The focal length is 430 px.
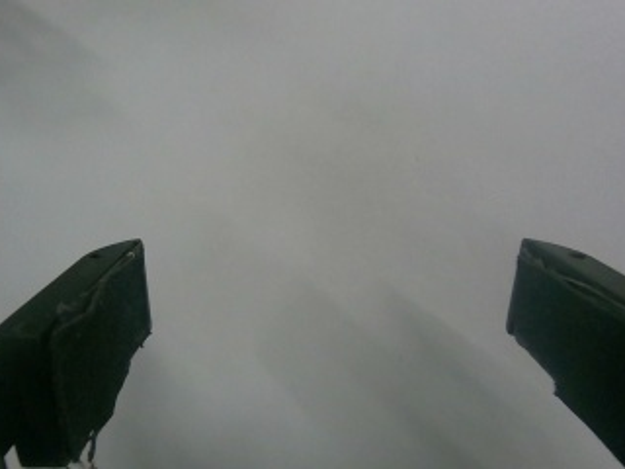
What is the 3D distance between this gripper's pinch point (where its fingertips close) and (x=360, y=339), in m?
0.033

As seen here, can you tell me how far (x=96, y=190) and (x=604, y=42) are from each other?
0.704ft

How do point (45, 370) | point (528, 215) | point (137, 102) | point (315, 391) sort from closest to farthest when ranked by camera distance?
point (45, 370) → point (315, 391) → point (528, 215) → point (137, 102)

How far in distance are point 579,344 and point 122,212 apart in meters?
0.141

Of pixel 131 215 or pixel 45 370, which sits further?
pixel 131 215

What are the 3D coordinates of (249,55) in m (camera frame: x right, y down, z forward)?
(-0.028, -0.079, 0.186)

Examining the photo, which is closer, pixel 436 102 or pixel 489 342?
pixel 489 342

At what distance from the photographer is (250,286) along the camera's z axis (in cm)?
13.8

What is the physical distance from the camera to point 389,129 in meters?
0.165

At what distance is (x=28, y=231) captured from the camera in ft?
0.490

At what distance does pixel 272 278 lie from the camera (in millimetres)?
139

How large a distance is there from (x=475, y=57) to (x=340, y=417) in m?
0.152

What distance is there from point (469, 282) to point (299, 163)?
2.84 inches

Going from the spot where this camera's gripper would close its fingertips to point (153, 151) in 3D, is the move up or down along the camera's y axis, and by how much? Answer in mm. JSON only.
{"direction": "up", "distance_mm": 39}

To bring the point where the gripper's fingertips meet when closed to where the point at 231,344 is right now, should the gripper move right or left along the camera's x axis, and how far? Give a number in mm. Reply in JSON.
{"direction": "left", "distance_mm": 28}

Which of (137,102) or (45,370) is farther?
(137,102)

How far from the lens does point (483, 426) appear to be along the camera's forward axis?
119 mm

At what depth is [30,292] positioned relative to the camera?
0.138 m

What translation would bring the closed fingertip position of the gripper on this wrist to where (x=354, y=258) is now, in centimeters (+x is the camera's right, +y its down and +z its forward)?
(1.0, 0.2, 2.9)

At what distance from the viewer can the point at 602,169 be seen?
15.4 centimetres

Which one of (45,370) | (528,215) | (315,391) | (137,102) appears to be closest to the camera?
(45,370)

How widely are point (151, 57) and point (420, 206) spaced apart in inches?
5.37

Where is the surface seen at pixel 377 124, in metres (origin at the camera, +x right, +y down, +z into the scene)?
(0.025, -0.043, 0.166)

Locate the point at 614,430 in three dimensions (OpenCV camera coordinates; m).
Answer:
(0.048, 0.031, 0.070)

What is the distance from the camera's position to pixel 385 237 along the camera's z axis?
0.474 ft

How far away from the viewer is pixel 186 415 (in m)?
0.121

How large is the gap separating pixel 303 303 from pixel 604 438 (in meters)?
0.082
